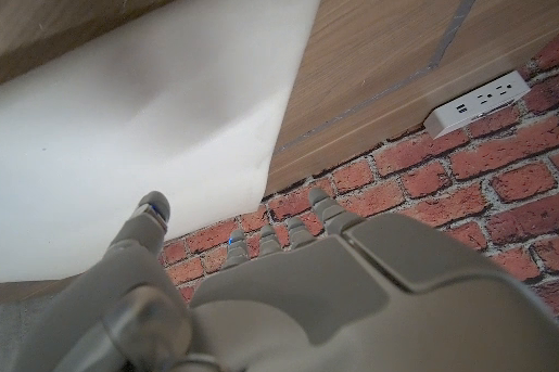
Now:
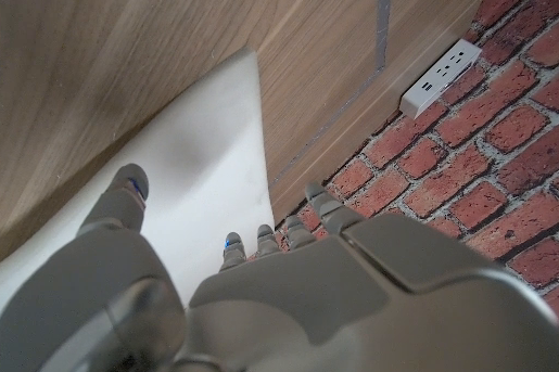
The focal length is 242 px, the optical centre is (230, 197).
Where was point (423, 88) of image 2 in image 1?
[457, 109]
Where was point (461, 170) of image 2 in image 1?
[457, 205]
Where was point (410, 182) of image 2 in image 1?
[406, 200]
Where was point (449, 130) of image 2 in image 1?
[462, 162]
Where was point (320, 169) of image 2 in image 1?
[324, 157]
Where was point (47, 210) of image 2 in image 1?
[18, 69]
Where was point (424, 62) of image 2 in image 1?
[470, 81]
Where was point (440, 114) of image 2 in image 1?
[459, 143]
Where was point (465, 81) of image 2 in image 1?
[496, 119]
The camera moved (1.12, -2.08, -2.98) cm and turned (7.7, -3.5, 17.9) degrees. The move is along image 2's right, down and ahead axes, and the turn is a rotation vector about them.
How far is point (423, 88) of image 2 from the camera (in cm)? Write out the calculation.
Match in image 1: (457, 109)
Lens distortion: small, but non-square pixels can throw off triangulation
Estimated depth ≈ 50.8 cm
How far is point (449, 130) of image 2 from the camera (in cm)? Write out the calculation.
Match in image 1: (462, 162)
Lens distortion: small, but non-square pixels can throw off triangulation
Estimated depth ≈ 54.9 cm
